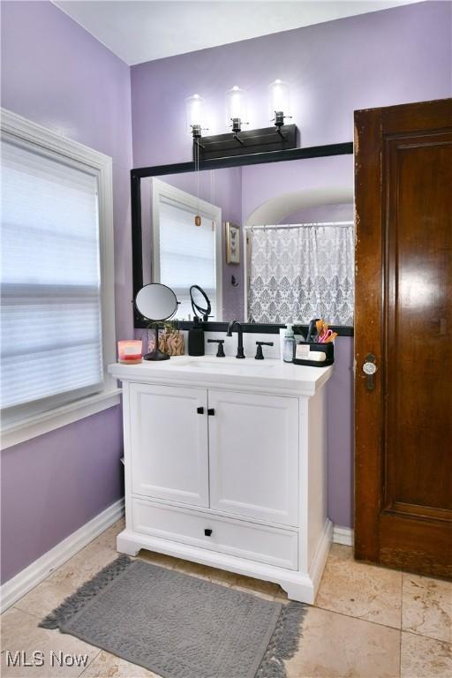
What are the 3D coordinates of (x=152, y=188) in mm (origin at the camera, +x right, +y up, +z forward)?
(-428, 873, 2684)

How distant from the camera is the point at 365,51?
2203mm

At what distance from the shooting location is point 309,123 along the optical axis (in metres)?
2.33

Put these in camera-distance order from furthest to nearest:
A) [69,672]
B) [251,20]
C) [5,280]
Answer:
[251,20] > [5,280] > [69,672]

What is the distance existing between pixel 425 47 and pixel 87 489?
2.68 metres

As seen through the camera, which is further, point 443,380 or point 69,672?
point 443,380

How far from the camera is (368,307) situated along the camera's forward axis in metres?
2.08

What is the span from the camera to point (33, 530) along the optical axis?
2.06m

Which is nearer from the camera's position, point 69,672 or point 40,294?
point 69,672

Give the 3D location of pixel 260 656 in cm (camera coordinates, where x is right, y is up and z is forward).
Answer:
(12, -111, 162)

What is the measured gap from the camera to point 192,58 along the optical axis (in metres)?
2.55

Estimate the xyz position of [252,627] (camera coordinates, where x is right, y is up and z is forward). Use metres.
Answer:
(0.10, -1.10, 1.76)

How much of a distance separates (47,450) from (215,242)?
1.35 metres

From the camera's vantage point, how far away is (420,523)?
207cm

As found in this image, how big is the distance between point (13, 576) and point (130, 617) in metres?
0.54

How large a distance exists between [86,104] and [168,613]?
7.82 ft

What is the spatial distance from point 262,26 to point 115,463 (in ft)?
7.98

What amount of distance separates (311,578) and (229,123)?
7.31 feet

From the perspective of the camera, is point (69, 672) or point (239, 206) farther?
point (239, 206)

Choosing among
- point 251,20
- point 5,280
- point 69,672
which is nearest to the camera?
point 69,672

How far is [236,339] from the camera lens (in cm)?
252

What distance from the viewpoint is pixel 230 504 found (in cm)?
204

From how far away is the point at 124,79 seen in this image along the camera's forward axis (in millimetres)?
2650
